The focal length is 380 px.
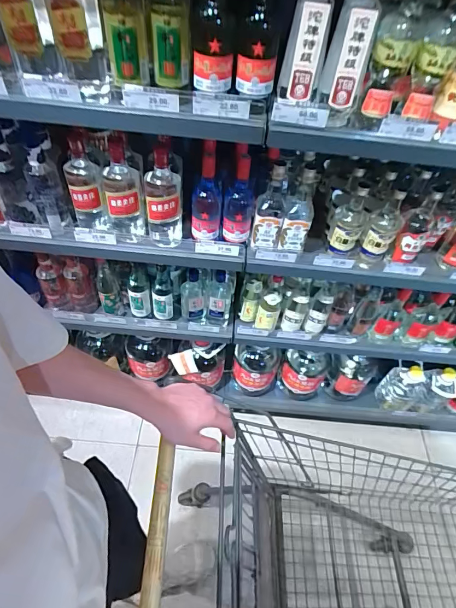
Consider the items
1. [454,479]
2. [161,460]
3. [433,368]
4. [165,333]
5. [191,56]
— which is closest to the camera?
[161,460]

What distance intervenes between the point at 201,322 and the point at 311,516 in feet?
2.054

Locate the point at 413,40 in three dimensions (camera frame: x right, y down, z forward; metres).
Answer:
(0.293, -0.417, 0.600)

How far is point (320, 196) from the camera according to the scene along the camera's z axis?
1.096 metres

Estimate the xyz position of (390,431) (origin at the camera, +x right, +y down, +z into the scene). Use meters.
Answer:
(0.675, 0.528, 1.576)

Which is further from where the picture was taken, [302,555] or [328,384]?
[328,384]

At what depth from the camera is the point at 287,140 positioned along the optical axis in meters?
0.700

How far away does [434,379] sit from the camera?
1380 mm

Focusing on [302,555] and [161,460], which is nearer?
[161,460]

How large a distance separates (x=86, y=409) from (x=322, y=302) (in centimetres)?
100.1

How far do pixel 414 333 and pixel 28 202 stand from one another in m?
1.130

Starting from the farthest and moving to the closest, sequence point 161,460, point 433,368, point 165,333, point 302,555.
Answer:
1. point 433,368
2. point 165,333
3. point 302,555
4. point 161,460

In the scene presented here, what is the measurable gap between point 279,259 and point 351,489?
62.8 cm

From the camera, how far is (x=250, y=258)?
96.6 cm

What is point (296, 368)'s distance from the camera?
1.411 meters

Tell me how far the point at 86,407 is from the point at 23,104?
1.122 metres

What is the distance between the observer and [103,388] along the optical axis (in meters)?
0.545

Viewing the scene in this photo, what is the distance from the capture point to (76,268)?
1.084m

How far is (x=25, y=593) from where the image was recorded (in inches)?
12.34

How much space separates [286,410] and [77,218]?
3.415 feet

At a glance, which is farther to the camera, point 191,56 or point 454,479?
point 454,479

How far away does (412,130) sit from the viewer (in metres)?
0.688

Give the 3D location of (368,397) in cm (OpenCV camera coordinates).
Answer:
(56.1, 37.4, 151.2)
